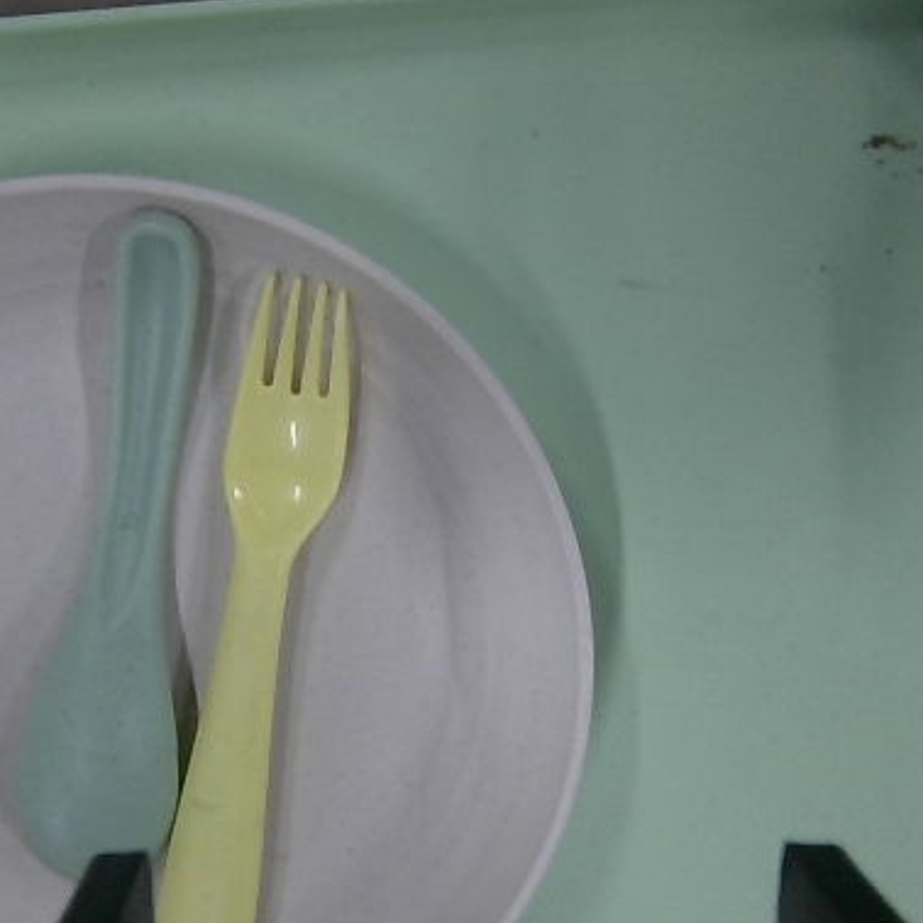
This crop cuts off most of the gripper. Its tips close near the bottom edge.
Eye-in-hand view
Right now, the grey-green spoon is 11 centimeters from the gripper tips.
